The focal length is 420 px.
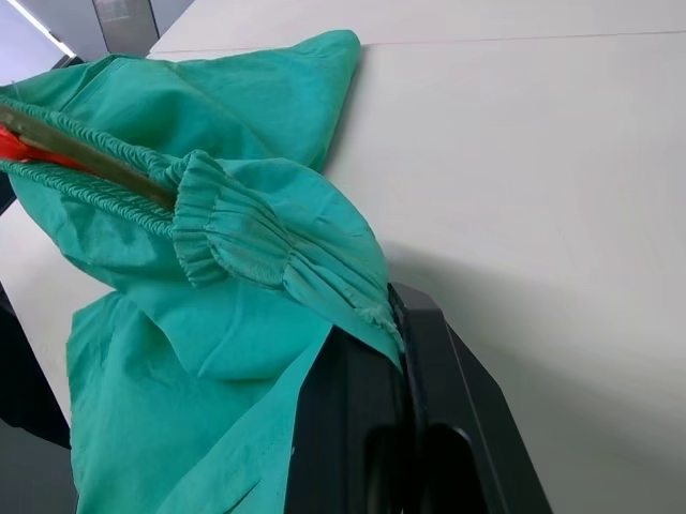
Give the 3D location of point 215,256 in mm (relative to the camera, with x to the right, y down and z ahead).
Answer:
(-22, 0, 77)

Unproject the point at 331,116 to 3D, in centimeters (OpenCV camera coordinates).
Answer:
(-0.4, -9.2, 28.0)

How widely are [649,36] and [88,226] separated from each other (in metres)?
0.30

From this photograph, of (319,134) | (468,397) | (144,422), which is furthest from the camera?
(319,134)

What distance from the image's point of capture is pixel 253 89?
0.30 m

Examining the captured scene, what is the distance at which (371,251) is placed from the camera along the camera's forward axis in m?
0.09

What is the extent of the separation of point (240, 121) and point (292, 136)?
33mm

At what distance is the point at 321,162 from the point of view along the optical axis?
0.27 metres

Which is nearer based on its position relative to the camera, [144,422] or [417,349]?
[417,349]

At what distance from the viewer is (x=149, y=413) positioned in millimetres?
196

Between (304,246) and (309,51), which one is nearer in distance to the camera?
(304,246)

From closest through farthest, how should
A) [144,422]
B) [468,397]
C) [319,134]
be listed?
[468,397] → [144,422] → [319,134]

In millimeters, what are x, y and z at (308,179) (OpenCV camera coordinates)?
(-9, -23, 125)

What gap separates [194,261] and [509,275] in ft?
0.49

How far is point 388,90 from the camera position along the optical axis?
11.42 inches

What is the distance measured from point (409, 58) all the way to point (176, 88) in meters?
0.16

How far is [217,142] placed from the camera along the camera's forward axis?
0.855 ft

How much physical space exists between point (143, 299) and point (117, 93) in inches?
5.27

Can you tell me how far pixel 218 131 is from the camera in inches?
10.18

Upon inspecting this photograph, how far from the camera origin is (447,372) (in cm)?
6.2

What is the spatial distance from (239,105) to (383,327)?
26.1 cm

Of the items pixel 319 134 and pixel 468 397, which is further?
pixel 319 134

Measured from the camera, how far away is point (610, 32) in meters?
0.24
